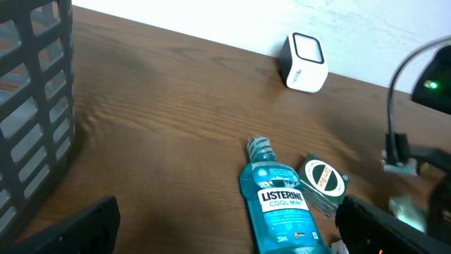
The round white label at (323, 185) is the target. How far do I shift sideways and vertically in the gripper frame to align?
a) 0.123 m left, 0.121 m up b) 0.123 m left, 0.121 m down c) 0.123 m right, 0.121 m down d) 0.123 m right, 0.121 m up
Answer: c
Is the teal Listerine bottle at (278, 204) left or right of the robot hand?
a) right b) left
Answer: a
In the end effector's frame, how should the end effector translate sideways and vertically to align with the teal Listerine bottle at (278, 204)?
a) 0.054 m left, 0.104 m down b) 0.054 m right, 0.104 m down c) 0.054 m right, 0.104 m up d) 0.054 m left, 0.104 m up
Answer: b
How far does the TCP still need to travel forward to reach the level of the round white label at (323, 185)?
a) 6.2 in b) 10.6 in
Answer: a
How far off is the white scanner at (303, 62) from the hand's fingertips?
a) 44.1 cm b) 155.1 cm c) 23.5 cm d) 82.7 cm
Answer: a
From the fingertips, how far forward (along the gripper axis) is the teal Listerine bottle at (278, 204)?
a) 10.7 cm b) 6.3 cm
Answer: a
